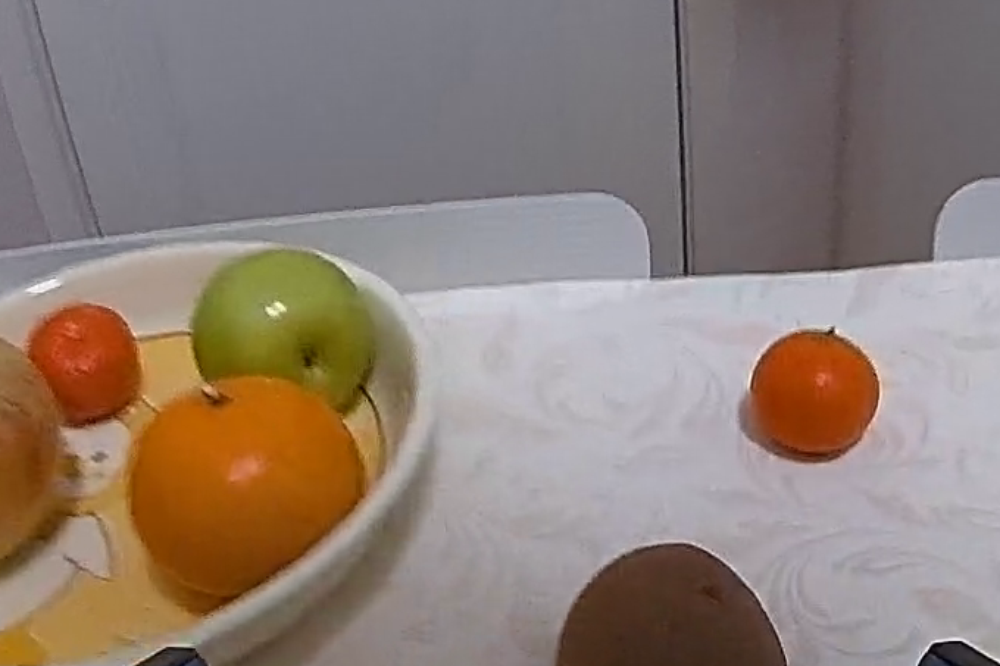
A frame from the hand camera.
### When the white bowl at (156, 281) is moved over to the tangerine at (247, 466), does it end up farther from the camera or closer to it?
Closer

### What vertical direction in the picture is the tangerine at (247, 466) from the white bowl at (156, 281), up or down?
Down

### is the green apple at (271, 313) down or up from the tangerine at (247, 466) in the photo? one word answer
Up

